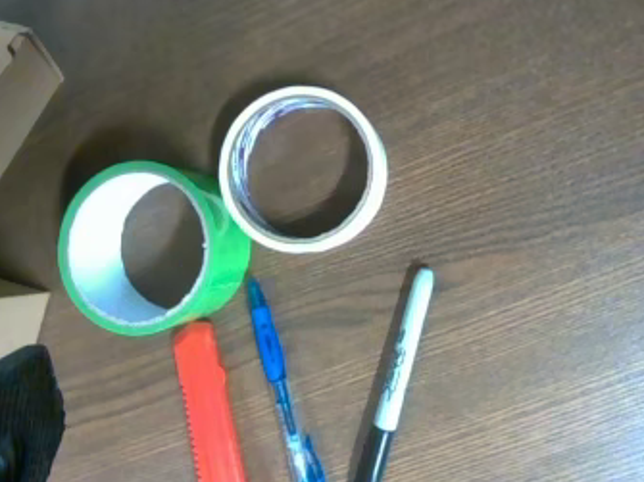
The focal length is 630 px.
If the blue pen near 300,452 drifted to the right in the image and the green tape roll near 104,294 didn't move, would the two get closer horizontally?
a) no
b) yes
Answer: a
If the green tape roll near 104,294 is tapped gently on its right side as the camera sees it, so it shifts a bit, are the blue pen near 300,452 and the green tape roll near 104,294 closer together or further apart afterwards?
a) further apart
b) closer together
Answer: a
